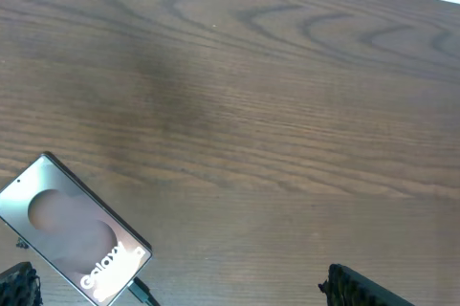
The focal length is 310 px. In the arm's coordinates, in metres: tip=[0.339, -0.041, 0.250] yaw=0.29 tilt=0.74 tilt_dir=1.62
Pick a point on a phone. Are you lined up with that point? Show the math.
Phone: pixel (49, 207)
Where the gripper would land, going straight down: (138, 262)
Offset right in the image ≈ -0.097 m
Offset up in the image ≈ 0.056 m
Image right, in the arm's axes = (cos(yaw), sin(yaw)) = (cos(0.29), sin(0.29)) = (0.958, 0.286)
Image up, in the arm's axes = (-sin(yaw), cos(yaw)) = (-0.286, 0.958)
Move = offset right × image right + offset up × image up = -0.097 × (0.958, 0.286) + 0.056 × (-0.286, 0.958) = (-0.109, 0.026) m
Goal = tip + move = (0.339, -0.041) + (-0.109, 0.026) = (0.230, -0.015) m
Length of the move = √((-0.109)² + 0.026²) = 0.112 m
Lined up (within 0.02 m)? 0.112 ≥ 0.02, so no
